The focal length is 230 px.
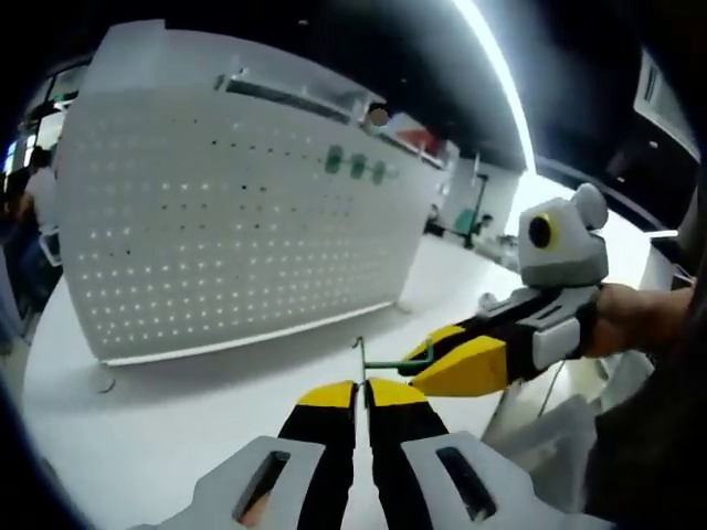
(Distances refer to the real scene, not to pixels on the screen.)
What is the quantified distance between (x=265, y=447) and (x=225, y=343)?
13.79 inches

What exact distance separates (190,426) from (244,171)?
1.077 ft

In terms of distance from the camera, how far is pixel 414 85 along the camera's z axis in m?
2.510

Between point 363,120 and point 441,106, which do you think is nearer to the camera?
point 363,120

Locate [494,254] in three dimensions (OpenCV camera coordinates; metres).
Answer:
(1.886, -0.211, 2.818)

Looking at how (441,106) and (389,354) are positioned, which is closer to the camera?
(389,354)

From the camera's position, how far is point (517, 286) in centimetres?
124.4

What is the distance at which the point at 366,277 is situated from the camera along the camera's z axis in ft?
1.665

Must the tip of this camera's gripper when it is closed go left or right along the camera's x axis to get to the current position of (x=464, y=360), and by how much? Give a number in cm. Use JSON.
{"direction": "right", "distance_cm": 5.2}

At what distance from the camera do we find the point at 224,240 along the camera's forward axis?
270mm

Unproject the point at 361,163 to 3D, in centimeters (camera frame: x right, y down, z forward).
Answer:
(0.9, -17.6, 36.2)

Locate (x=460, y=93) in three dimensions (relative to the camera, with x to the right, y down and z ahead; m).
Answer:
(1.475, -2.516, 2.394)

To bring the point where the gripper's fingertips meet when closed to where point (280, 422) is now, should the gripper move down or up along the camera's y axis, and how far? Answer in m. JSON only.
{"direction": "down", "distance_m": 0.147}

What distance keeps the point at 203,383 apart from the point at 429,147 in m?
4.801

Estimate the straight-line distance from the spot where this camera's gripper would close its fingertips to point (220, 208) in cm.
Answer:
24.2

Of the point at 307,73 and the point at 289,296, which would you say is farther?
the point at 307,73

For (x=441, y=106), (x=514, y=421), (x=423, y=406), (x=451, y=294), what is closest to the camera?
(x=423, y=406)

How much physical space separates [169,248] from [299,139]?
221mm

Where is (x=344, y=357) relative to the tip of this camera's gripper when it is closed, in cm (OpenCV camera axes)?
(-2.0, 10.6, 27.8)

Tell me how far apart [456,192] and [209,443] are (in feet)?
17.404

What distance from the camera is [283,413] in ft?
0.859

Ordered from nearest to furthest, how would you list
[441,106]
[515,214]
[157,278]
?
[157,278]
[441,106]
[515,214]

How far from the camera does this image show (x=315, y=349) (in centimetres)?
40.2

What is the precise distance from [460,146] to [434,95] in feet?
5.899

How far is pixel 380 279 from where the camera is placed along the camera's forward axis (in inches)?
21.65

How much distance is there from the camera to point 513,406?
0.331 m

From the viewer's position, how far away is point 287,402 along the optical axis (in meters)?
0.281
